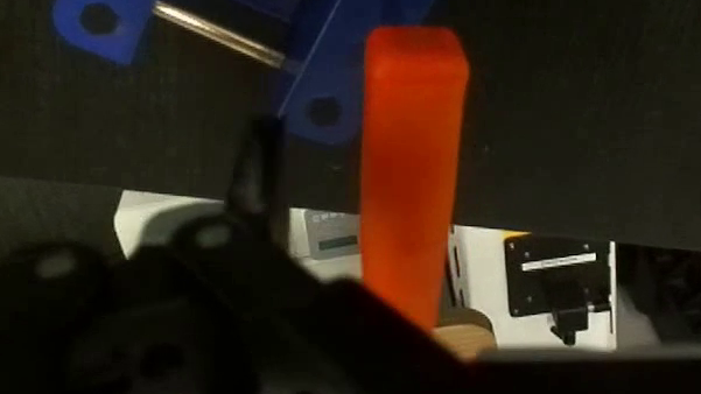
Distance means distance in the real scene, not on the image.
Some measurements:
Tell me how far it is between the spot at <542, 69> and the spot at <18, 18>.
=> 163 millimetres
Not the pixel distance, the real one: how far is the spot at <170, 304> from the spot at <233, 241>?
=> 12 millimetres
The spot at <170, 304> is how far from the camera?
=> 104 millimetres
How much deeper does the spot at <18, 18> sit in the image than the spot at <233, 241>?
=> 150 millimetres
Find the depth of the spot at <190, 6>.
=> 253 millimetres
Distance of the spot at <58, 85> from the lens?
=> 273 millimetres
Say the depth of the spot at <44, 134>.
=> 282 millimetres
